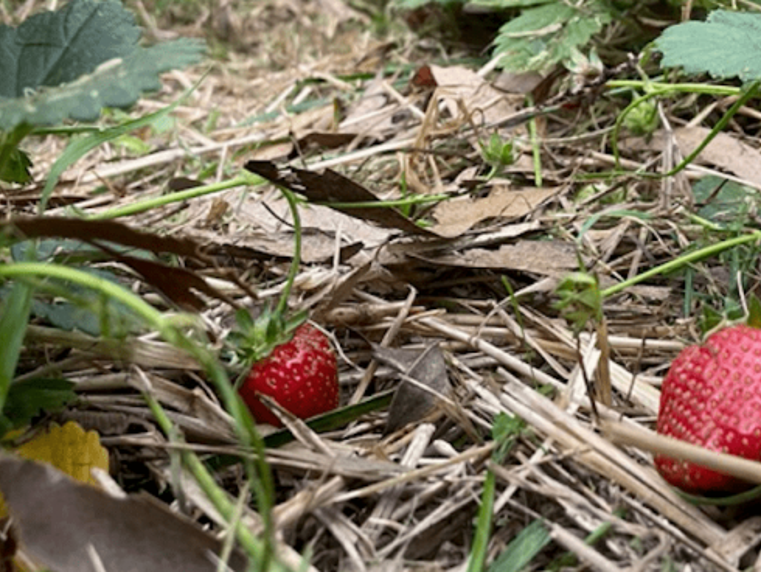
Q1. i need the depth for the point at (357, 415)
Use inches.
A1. around 13.8 in

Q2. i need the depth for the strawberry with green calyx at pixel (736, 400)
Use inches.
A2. around 12.2 in

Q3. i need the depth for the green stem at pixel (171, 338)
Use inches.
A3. around 10.8 in

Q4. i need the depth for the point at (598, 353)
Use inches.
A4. around 14.0 in

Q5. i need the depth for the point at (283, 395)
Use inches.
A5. around 13.4 in

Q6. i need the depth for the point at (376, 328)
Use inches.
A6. around 15.0 in

